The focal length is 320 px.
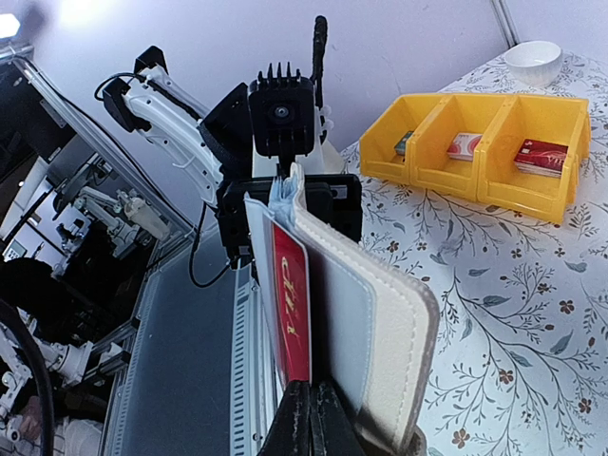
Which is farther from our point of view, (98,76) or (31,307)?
(31,307)

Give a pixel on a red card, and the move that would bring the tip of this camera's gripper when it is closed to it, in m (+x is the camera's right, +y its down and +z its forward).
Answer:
[291,304], offset (-0.006, -0.029, 0.000)

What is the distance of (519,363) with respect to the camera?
0.816ft

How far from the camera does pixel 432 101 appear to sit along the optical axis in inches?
20.28

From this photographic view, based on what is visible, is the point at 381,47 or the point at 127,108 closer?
the point at 127,108

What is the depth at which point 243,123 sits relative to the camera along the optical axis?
260mm

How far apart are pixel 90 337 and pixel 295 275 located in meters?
3.643

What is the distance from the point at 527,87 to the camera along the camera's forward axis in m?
0.483

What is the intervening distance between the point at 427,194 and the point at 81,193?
134.0 centimetres

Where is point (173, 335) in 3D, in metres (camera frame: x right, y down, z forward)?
(-0.291, 0.241, 0.645)

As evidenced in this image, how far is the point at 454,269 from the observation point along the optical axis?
1.209 feet

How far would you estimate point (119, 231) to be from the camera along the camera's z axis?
1280 millimetres

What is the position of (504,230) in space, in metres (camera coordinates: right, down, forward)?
(0.251, 0.005, 0.354)

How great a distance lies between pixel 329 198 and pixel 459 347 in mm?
233

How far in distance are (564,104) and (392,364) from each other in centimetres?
46.0

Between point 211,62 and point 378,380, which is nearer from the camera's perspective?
point 378,380

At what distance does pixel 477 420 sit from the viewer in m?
0.238

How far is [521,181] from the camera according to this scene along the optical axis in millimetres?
376
